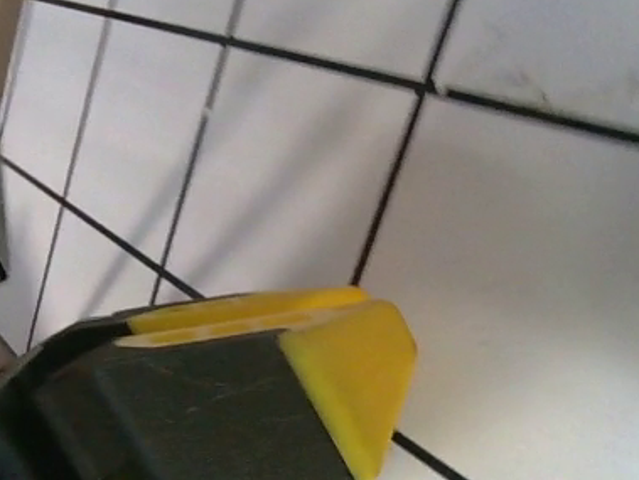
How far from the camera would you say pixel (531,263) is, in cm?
~17.9 centimetres
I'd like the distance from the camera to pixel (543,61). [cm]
~18.3 centimetres
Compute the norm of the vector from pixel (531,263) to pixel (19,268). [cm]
~30.7 centimetres
